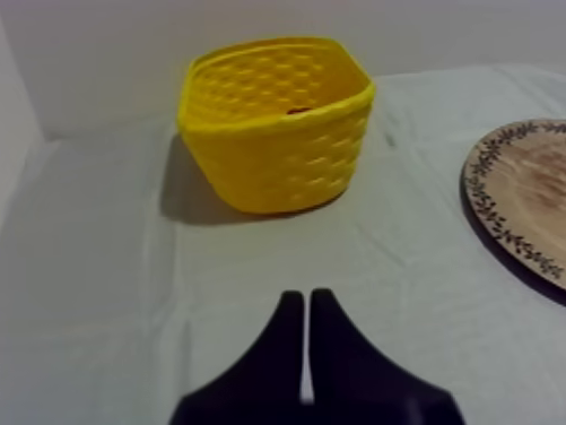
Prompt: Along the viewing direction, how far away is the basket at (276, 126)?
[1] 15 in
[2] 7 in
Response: 1

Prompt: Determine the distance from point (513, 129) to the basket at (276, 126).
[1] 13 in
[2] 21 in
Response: 1

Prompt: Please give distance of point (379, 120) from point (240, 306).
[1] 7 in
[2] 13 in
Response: 2

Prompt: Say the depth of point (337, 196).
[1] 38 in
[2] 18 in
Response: 2

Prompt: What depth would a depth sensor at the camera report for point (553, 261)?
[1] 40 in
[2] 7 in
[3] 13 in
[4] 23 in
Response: 3

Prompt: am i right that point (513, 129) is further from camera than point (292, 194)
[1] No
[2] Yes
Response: 2

